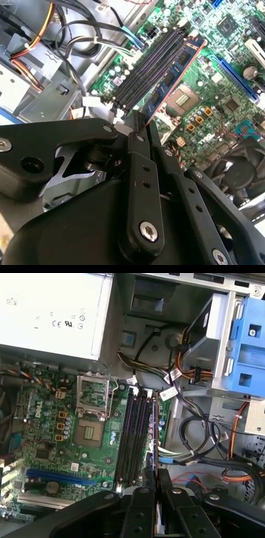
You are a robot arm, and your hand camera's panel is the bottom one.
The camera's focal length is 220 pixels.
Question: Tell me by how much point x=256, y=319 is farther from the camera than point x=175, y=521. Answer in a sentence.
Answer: The depth of point x=256, y=319 minus the depth of point x=175, y=521 comes out to 9.3 centimeters.

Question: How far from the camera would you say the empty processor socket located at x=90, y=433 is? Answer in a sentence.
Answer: Measured from the camera, the empty processor socket located at x=90, y=433 is 34.7 centimeters away.

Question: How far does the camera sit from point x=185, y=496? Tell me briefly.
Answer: Looking through the camera, point x=185, y=496 is about 10.9 centimeters away.

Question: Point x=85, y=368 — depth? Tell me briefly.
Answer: Measured from the camera, point x=85, y=368 is 29.8 centimeters away.

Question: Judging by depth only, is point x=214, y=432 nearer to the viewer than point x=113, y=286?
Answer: no

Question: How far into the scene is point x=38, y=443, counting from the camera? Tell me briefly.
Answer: The camera sees point x=38, y=443 at a depth of 35.0 centimeters.

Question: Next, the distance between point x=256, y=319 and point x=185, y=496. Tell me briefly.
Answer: The distance from point x=256, y=319 to point x=185, y=496 is 16.4 centimeters.

